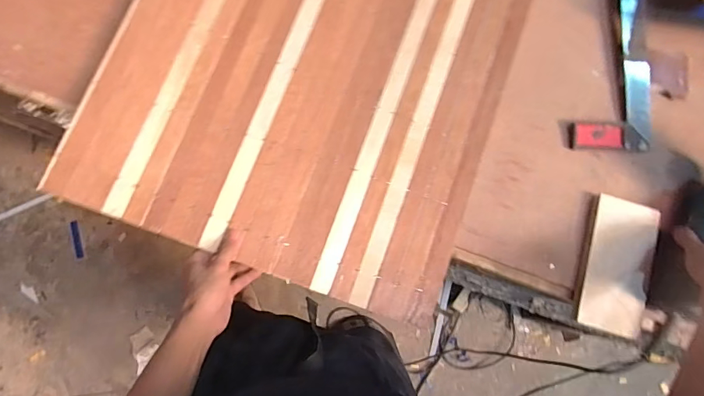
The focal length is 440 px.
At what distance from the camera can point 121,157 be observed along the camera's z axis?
1.919 feet

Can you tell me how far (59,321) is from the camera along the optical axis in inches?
53.21

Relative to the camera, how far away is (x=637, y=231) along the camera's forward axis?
62.6 cm

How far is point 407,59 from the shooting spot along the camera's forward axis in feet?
2.166

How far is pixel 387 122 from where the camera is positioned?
63.9 cm

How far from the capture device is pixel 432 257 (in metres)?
0.592

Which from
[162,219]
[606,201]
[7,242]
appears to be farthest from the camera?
[7,242]

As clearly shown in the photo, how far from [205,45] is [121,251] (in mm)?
1019

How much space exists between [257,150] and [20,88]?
0.358 m

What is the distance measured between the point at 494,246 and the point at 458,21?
0.342 m

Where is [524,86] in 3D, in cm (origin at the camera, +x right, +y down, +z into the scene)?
(26.6, -17.1, 68.6)

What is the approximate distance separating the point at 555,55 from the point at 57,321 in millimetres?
1533

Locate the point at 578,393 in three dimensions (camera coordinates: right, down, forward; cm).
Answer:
(73.1, 63.6, 139.6)

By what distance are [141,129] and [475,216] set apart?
1.566 feet

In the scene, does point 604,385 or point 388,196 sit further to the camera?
point 604,385

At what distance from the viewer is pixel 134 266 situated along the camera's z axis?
4.588ft

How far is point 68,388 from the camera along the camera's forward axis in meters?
1.289

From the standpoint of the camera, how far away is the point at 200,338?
1.597ft

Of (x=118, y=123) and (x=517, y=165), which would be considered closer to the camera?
(x=118, y=123)

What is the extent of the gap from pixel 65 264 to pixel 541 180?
142.1 centimetres

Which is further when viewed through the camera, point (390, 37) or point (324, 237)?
point (390, 37)

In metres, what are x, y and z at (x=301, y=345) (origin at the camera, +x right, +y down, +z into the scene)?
(-0.064, 0.184, 0.536)

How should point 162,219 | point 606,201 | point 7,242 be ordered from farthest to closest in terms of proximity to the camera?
point 7,242
point 606,201
point 162,219
